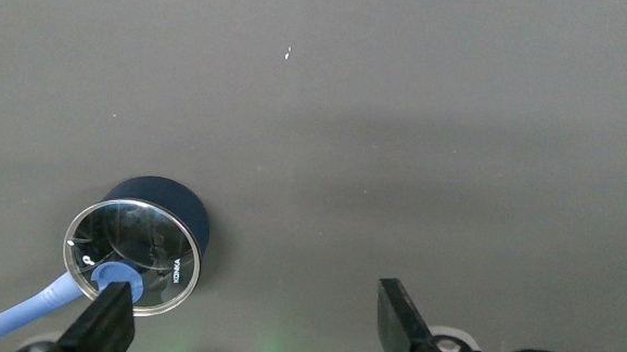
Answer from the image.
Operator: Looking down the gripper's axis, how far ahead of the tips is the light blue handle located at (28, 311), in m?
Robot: Around 0.301 m.
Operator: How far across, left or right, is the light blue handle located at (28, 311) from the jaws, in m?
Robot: Left 0.283 m.
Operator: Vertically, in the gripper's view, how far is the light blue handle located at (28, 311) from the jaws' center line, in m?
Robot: Down 0.152 m.
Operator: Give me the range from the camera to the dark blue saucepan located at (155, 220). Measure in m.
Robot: Around 0.503 m.
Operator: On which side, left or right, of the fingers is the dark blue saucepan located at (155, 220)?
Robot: Left.
